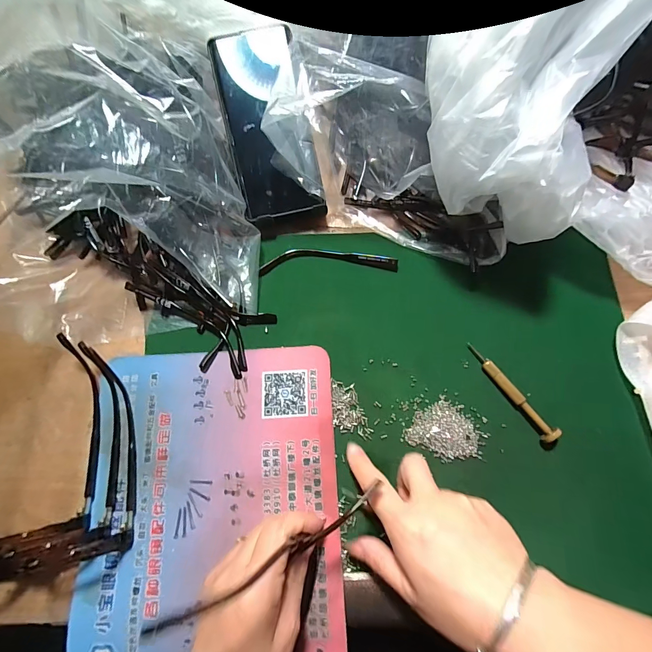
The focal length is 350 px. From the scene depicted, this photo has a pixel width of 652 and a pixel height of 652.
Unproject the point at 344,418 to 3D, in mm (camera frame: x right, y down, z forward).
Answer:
(15, 77, 289)

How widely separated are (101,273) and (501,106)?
0.359m

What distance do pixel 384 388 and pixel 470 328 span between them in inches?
3.69

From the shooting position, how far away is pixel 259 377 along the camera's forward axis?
11.80 inches

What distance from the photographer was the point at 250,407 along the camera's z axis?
0.961 feet

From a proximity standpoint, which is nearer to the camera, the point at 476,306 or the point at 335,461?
the point at 335,461

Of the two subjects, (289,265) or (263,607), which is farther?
(289,265)

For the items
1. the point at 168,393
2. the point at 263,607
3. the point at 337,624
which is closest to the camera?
the point at 263,607

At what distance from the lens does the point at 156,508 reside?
0.897ft

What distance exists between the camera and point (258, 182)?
32.5 centimetres

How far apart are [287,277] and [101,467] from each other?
0.221 m

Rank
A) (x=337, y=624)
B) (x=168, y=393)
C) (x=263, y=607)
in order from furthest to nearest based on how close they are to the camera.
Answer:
(x=168, y=393), (x=337, y=624), (x=263, y=607)

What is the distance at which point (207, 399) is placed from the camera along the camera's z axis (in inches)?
11.69

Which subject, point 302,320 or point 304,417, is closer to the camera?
point 304,417

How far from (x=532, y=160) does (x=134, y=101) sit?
0.907 ft

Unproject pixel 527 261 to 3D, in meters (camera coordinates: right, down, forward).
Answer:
(0.182, -0.058, 0.314)

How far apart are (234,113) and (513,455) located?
0.380m

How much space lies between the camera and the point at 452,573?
194mm

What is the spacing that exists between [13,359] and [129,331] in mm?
103

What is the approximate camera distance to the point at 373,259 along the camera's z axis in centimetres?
32.5

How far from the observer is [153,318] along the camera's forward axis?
320mm

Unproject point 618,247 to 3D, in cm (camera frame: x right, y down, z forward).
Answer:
(23.6, -6.3, 28.1)

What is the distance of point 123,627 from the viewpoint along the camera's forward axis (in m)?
0.250
